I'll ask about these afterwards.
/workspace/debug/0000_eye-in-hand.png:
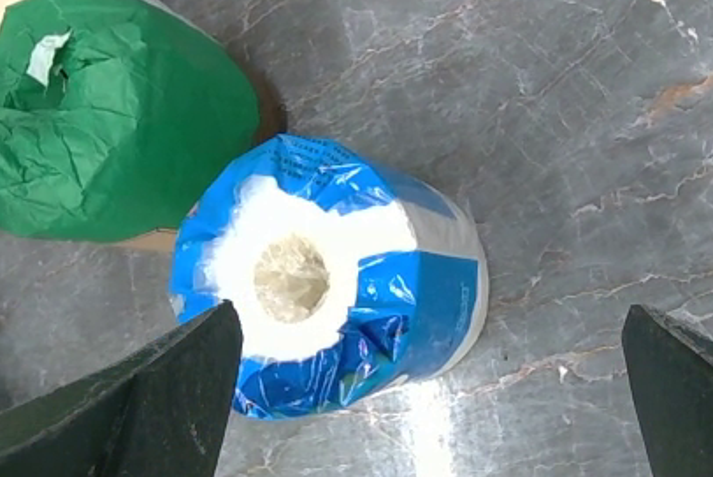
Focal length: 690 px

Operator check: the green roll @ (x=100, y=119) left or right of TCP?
left

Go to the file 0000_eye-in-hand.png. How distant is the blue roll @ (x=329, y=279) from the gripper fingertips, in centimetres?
12.2

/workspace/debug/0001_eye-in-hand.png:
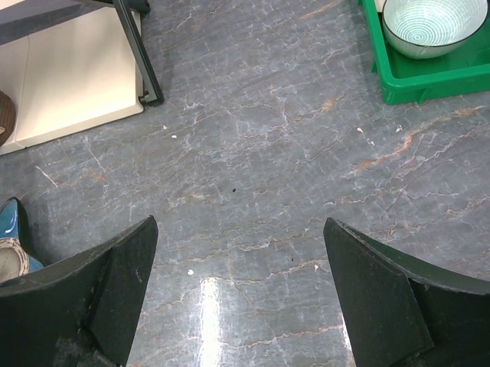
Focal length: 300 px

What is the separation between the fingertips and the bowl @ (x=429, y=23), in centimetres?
40.3

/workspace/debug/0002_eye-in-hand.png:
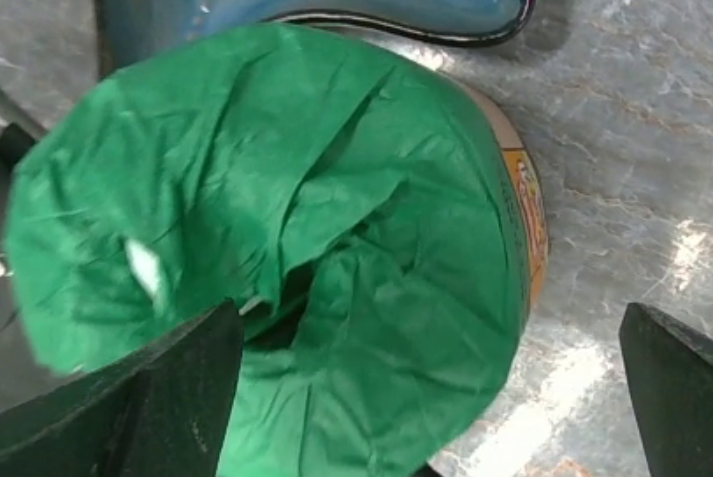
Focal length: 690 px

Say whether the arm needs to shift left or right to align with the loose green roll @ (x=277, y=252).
left

